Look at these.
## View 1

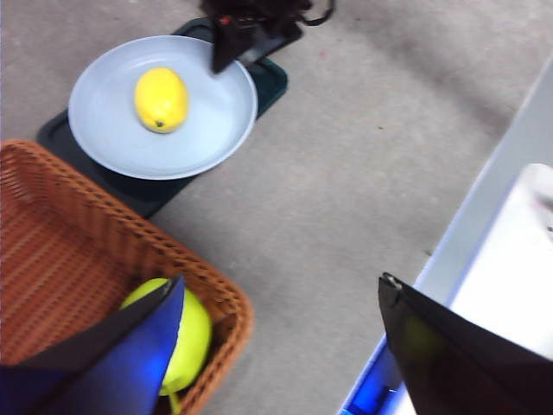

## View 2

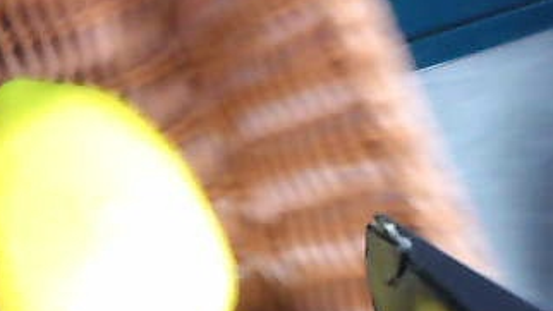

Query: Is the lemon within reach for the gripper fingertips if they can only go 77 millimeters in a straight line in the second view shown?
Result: yep
